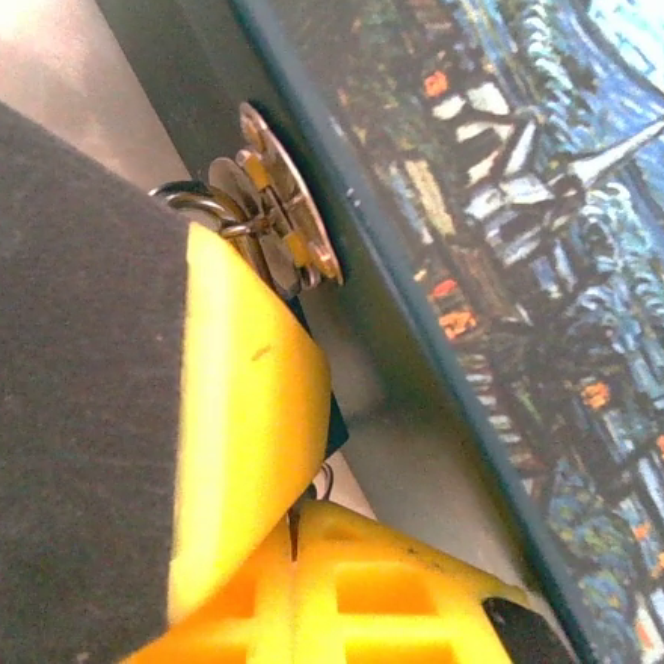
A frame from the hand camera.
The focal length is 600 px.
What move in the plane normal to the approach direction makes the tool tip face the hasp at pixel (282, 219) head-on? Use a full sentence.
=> Depth aside, aligning with the hasp at pixel (282, 219) needs a move of 2 mm left and 51 mm up.
